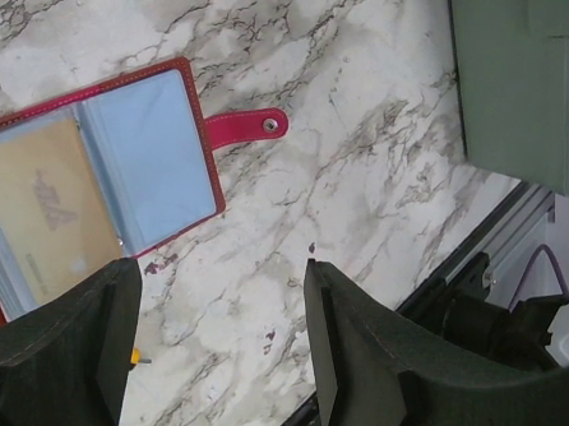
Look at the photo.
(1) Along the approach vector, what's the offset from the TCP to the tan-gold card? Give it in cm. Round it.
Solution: 9 centimeters
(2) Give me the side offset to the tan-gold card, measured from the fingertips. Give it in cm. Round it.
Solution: left: 10 centimeters
